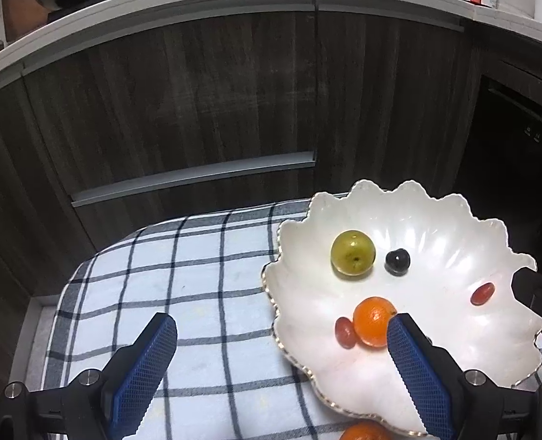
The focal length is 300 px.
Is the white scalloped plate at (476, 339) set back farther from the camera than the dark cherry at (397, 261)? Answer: no
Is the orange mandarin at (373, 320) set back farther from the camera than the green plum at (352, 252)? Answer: no
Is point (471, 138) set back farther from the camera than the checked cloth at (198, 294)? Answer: yes
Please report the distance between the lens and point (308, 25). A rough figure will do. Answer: 47 centimeters
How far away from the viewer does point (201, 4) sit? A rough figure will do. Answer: 41 centimeters
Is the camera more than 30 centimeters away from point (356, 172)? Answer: yes
